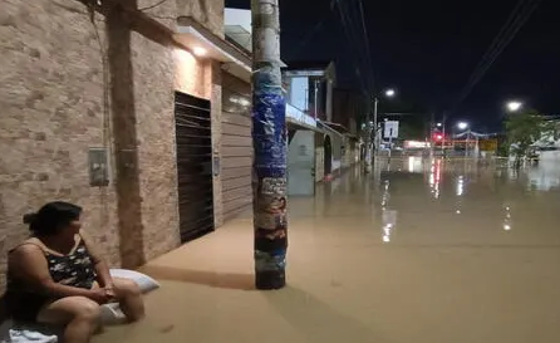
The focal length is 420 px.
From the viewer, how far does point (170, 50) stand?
6476 mm

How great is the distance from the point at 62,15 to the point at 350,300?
4187 millimetres

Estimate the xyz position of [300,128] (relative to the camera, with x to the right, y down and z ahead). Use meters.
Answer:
(0.78, -1.53, 15.10)

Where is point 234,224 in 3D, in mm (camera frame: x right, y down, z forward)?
(-924, 1099, 8788)

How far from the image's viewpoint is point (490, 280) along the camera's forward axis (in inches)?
191

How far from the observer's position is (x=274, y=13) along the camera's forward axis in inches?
178

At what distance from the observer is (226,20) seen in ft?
44.8

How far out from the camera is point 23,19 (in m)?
4.05

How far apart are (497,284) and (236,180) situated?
6.46 metres

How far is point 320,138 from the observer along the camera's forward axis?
1980 centimetres

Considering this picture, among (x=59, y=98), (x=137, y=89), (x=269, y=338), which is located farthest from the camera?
(x=137, y=89)

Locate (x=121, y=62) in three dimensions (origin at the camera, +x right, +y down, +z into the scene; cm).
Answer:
(-194, -135, 540)

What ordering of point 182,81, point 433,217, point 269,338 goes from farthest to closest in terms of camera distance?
1. point 433,217
2. point 182,81
3. point 269,338

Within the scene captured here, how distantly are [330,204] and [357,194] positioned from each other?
2672 mm

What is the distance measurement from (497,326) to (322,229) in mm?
4762

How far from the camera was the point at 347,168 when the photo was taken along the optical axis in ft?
97.1

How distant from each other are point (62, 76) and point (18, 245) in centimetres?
177

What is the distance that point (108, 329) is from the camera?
380cm

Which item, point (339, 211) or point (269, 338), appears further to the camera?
point (339, 211)

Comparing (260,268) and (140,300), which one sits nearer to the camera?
(140,300)

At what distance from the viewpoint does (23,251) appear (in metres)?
3.30

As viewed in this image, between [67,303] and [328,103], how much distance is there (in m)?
25.2

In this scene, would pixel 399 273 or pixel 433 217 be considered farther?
pixel 433 217
